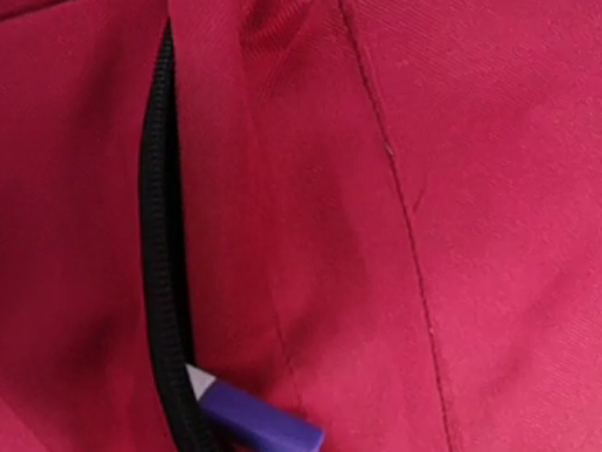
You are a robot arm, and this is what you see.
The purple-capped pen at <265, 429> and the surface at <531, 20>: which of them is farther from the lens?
surface at <531, 20>

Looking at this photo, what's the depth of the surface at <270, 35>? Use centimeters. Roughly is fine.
14

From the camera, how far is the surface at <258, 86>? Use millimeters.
146

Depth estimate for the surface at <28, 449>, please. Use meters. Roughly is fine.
0.15

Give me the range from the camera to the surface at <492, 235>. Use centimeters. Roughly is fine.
16

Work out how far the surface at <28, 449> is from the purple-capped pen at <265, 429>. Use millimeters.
82

